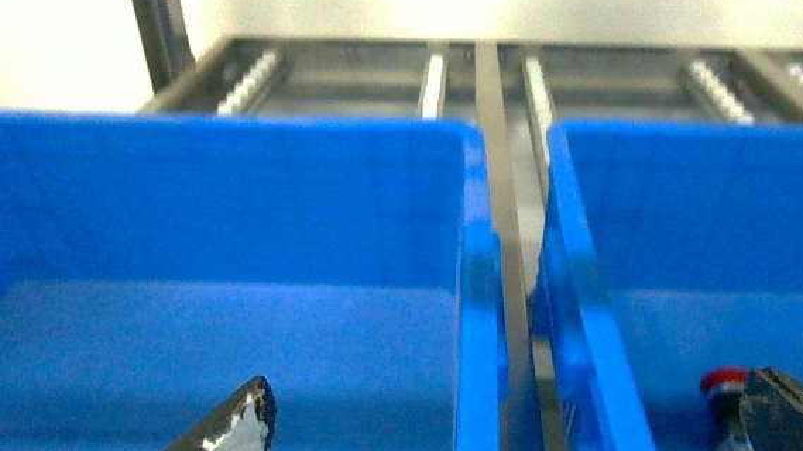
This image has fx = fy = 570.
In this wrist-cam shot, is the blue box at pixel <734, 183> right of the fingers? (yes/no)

yes

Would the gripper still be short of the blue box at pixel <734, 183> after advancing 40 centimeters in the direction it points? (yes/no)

no

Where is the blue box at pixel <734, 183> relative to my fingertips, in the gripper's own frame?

right 19.2 centimeters; down 9.1 centimeters; forward 32.2 centimeters

